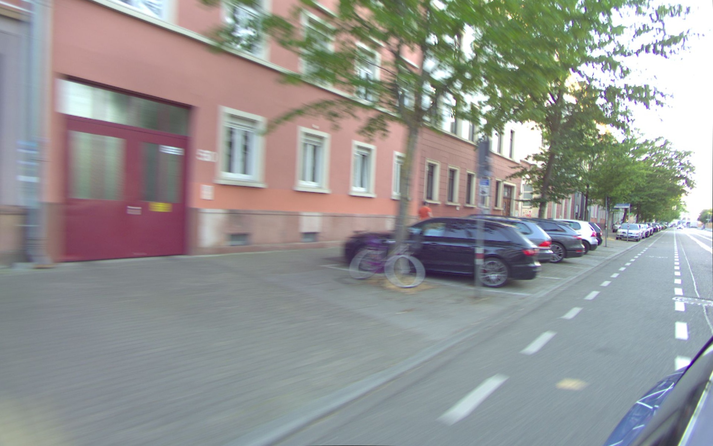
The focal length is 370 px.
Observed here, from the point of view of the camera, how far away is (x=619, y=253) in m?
16.9

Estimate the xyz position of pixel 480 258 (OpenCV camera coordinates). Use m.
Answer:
(2.35, 0.69, 6.73)

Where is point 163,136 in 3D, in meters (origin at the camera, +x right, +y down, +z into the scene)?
(-4.34, -1.82, 8.52)

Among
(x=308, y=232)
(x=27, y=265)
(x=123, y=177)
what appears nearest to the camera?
(x=27, y=265)

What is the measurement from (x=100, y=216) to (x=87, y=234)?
42 cm

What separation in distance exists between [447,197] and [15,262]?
53.8 ft

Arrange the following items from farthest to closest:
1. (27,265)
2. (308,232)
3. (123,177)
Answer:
(308,232), (123,177), (27,265)

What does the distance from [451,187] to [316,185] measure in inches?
393

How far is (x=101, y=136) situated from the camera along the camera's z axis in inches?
301

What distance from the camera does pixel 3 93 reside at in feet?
20.9

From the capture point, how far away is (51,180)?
6.91 m

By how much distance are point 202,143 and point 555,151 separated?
1384cm

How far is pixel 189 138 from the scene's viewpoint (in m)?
8.97

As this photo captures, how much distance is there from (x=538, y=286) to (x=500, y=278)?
3.02 feet

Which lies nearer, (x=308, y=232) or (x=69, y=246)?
(x=69, y=246)

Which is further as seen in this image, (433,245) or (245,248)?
(245,248)

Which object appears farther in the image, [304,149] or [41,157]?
[304,149]

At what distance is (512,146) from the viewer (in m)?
26.0

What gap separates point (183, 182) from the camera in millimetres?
8958

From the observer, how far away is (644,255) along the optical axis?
53.5 ft

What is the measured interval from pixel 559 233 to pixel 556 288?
17.3 feet

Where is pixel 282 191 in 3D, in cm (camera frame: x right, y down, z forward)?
(-206, -77, 1095)

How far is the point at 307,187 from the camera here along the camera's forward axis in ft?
37.9
